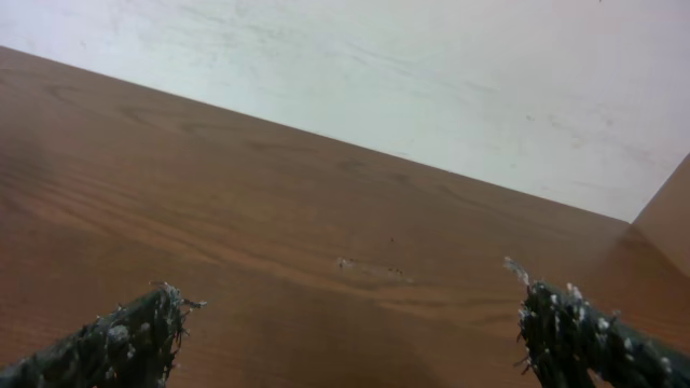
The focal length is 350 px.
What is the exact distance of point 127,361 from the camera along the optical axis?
7.7cm

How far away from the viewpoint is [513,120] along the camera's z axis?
0.578m

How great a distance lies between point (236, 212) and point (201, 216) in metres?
0.037

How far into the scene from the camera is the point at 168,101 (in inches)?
22.41

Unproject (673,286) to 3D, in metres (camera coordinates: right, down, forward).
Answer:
(0.480, 0.136, 0.503)

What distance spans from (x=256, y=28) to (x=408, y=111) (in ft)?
0.902

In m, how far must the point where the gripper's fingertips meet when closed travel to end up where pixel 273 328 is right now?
0.202

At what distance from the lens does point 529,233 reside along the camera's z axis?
519 millimetres

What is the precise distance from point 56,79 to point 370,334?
59.9 cm

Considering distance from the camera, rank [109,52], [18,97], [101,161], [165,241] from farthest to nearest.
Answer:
[109,52]
[18,97]
[101,161]
[165,241]

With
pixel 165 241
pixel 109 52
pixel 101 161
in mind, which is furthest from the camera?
pixel 109 52

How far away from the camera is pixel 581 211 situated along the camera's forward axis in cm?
64.4

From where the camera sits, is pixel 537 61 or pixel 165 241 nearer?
pixel 165 241

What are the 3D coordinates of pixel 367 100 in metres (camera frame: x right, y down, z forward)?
(0.042, -0.152, 0.581)

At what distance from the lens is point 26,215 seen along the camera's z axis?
0.304m

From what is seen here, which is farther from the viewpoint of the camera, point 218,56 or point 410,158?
point 410,158

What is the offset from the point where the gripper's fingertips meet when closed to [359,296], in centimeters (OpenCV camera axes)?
(1.7, 6.3, 23.3)

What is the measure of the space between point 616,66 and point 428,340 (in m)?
0.519

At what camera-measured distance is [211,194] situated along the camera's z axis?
0.399 meters

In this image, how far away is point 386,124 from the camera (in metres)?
0.598

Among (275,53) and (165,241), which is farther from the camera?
(275,53)

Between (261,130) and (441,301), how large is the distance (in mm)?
380

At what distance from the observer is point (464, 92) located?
0.562 meters

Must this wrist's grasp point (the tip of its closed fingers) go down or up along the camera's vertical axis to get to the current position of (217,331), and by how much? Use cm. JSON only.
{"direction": "down", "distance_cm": 7.0}

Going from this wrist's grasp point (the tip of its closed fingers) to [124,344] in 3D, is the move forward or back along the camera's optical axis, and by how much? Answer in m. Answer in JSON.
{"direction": "back", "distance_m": 0.020}

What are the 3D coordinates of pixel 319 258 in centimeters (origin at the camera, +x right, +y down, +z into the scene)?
(-2.2, 6.7, 35.7)
